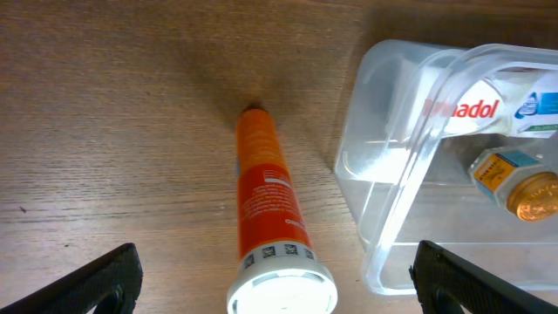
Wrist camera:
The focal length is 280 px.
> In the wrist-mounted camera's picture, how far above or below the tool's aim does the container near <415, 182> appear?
Up 0.9 cm
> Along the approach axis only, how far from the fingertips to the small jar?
Approx. 11.3 cm
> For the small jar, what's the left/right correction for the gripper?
Right 17.7 cm
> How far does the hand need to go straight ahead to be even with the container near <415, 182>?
Approx. 3.4 cm
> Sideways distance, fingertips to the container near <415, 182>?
Right 5.9 cm
